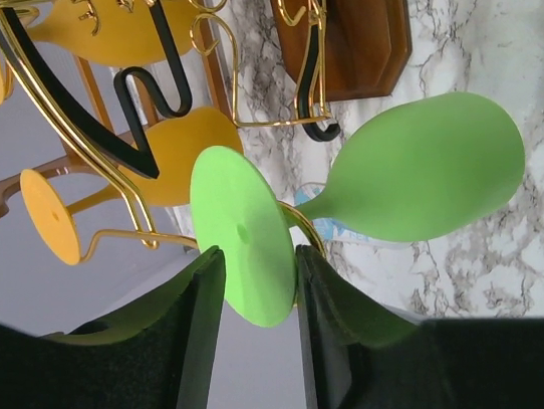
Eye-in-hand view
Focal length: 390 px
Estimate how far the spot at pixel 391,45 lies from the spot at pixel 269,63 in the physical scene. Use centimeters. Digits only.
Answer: 15.5
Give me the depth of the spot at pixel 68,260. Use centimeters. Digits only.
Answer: 29.2
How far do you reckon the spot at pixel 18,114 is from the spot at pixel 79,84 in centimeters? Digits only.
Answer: 9.7
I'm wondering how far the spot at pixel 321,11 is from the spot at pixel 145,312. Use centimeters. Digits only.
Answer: 32.7
